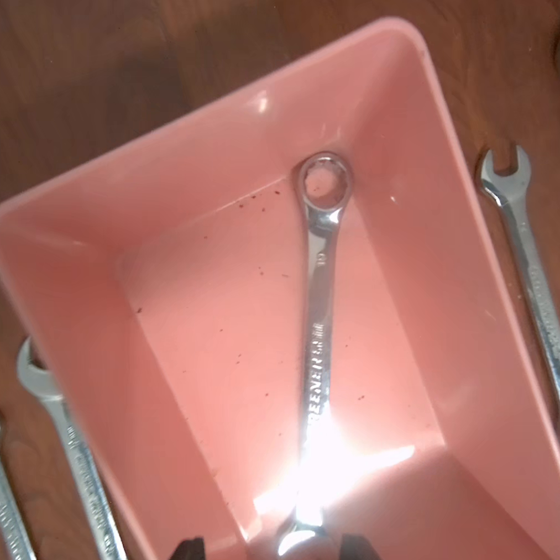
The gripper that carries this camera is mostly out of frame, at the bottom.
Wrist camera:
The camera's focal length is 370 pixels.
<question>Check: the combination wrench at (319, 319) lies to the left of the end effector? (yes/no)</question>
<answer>No.</answer>
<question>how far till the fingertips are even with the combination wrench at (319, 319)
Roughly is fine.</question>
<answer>~14 cm.</answer>
